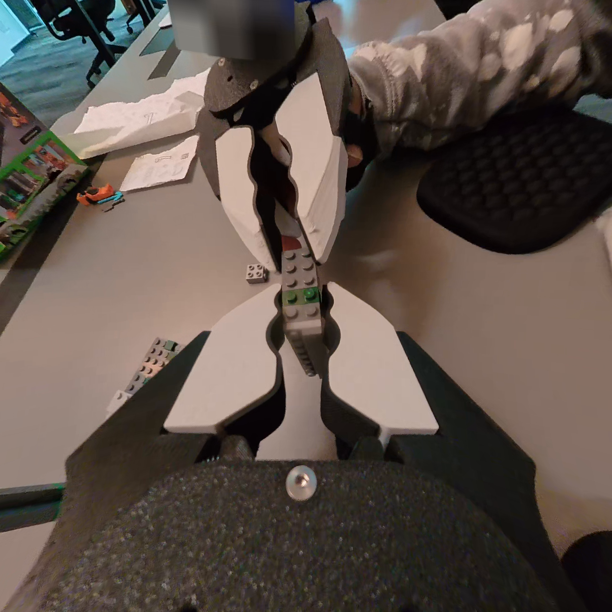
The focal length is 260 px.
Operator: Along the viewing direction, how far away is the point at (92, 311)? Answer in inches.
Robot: Maybe 10.3 inches.
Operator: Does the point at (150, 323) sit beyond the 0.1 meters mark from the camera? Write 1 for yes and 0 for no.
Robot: 1
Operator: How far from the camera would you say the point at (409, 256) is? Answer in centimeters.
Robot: 22.7 centimeters.
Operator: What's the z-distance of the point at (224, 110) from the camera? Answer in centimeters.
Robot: 14.7 centimeters.
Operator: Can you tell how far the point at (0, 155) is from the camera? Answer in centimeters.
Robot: I'd say 31.2 centimeters.
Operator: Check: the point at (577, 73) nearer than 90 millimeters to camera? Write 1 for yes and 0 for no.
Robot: 0
